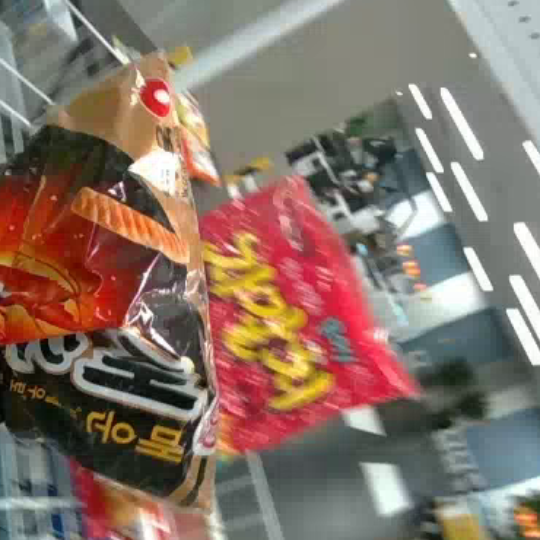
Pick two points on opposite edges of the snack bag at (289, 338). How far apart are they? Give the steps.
Real size ≈ 16.0 cm
Edge pixels: (237, 200), (320, 421)
Apparent size = sqrt((320 - 237)^2 + (421 - 200)^2) = 236 px
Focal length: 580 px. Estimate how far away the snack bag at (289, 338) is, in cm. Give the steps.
Distance = focal length * real size / apparent size = 580 * 16.0 / 236 = 39.3 cm
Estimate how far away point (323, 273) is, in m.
0.39
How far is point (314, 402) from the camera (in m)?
0.36
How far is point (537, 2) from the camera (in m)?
0.37
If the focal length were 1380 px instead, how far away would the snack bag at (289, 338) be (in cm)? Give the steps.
Distance = focal length * real size / apparent size = 1380 * 16.0 / 236 = 93.6 cm
